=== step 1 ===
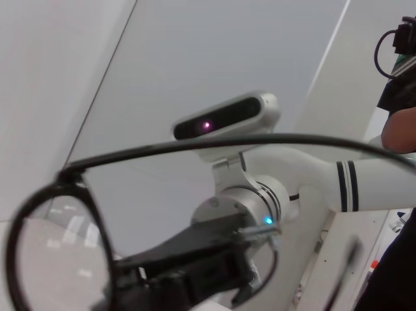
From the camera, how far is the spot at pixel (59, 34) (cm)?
Around 62.8 cm
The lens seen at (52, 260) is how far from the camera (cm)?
Around 62.6 cm
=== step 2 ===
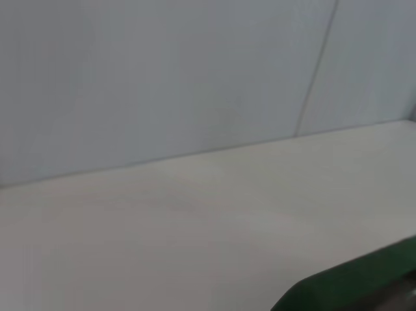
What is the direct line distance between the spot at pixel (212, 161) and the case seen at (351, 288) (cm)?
Around 27.4 cm
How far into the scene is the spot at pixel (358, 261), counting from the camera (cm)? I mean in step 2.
Around 19.6 cm
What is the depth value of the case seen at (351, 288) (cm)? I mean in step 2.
Around 18.1 cm
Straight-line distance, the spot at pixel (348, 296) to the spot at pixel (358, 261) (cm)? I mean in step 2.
Around 2.5 cm
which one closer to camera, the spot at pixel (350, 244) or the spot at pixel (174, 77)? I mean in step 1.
The spot at pixel (174, 77)
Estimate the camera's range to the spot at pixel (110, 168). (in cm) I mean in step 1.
Around 78.7 cm
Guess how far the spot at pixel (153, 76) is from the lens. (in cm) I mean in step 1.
Around 79.8 cm
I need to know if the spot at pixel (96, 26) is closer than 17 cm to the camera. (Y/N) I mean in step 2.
N
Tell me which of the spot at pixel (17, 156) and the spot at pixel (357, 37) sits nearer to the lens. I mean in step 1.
The spot at pixel (17, 156)
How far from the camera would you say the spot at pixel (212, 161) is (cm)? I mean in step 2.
Around 44.3 cm
